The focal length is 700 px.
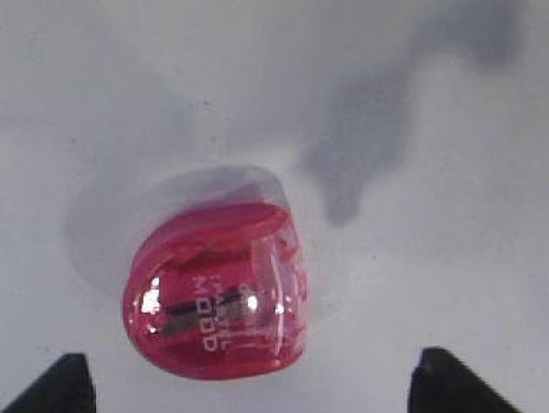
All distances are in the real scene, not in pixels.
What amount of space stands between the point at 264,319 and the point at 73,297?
47 mm

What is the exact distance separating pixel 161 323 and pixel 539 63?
0.101 m

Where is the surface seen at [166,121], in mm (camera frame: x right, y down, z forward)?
(-24, -19, 156)

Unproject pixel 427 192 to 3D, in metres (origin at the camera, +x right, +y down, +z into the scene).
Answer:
(0.036, -0.003, 0.166)

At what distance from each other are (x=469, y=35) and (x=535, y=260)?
0.057 metres

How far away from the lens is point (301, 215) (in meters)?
0.165

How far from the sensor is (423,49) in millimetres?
156

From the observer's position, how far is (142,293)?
0.487 feet

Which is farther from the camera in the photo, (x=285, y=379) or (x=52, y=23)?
(x=285, y=379)

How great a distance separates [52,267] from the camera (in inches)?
6.45

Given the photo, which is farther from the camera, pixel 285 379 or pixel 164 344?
pixel 285 379

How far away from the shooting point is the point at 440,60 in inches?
6.19

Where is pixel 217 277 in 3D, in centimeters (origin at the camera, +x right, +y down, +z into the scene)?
(-1.2, 1.5, 15.0)

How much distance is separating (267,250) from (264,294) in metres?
0.010

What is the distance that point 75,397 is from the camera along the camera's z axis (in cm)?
10.3

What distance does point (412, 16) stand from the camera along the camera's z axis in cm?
15.4

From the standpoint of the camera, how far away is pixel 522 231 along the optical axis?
17.1 cm

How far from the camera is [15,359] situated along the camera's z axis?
170mm

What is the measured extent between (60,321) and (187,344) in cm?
3.5

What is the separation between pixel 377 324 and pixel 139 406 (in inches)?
2.50
